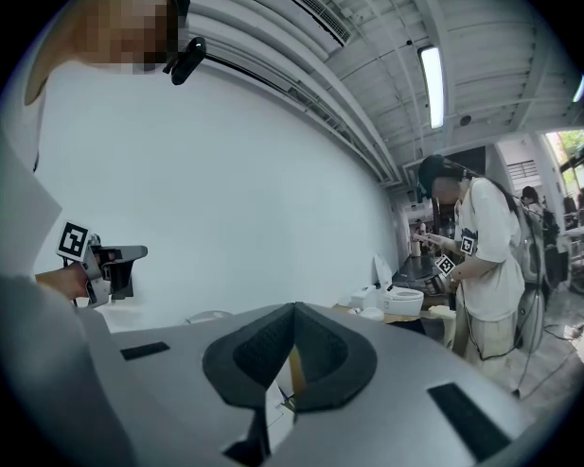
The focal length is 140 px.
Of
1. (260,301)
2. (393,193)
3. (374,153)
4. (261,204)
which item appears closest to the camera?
(260,301)

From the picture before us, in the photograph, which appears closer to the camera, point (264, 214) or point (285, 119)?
point (264, 214)

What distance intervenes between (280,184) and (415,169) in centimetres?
338.2

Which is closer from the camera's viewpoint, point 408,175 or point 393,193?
point 408,175

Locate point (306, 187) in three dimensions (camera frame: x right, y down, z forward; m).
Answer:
(0.116, -0.377, 1.131)

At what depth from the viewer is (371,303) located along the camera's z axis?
1203 millimetres

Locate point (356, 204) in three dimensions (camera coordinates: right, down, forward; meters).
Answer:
(0.855, -0.385, 1.777)

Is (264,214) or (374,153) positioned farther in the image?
(374,153)

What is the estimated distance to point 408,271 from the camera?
3.052 meters

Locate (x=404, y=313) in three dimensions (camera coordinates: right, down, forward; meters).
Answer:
(1.418, 1.013, 1.375)

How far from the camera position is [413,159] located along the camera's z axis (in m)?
2.305

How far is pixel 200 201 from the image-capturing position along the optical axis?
1.982 ft

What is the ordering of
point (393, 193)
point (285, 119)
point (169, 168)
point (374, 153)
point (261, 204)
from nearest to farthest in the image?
point (169, 168) → point (261, 204) → point (285, 119) → point (374, 153) → point (393, 193)

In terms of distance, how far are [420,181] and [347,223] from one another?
0.924 meters

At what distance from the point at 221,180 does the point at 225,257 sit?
405mm

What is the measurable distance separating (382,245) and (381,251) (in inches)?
6.88

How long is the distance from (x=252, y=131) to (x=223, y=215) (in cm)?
64.2

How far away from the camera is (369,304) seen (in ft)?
3.829

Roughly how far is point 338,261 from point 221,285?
102.2 centimetres

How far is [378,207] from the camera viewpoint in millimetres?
2552

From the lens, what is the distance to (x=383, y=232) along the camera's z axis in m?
2.579

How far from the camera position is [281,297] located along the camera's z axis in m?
0.822

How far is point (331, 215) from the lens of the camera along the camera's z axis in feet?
4.338
